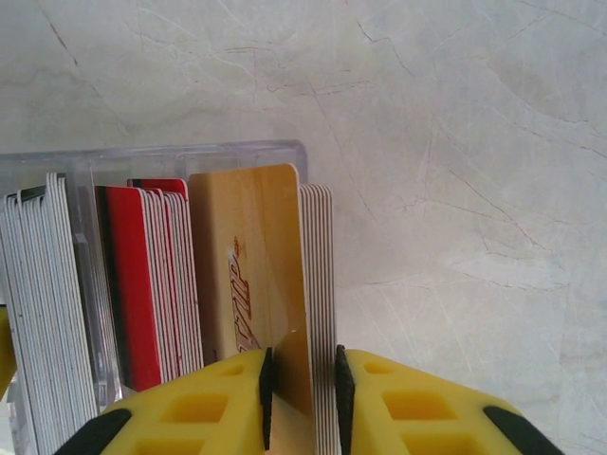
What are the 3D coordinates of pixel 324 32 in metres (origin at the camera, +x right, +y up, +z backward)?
(0.011, 0.080, -0.152)

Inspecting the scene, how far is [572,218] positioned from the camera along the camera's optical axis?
17.3 cm

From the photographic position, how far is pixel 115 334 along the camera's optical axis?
0.113m

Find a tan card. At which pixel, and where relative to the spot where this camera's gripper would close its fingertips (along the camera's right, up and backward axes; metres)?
[248,256], offset (-0.014, 0.028, -0.002)

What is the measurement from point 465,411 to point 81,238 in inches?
4.10

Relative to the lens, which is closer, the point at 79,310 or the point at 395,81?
the point at 79,310

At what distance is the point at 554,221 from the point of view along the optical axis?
173 millimetres

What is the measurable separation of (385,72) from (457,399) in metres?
0.133

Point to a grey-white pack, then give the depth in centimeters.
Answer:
[39,302], 10.4 centimeters

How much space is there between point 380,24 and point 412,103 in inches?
1.37

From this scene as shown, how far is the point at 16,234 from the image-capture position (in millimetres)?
101

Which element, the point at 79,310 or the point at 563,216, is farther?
the point at 563,216

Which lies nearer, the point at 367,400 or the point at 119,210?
the point at 367,400

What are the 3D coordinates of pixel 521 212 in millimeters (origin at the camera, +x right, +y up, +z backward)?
(103, 7, -171)

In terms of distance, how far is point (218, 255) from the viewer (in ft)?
0.342

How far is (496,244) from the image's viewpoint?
17.2cm

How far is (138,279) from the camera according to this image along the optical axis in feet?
0.328

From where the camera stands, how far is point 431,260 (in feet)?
0.563
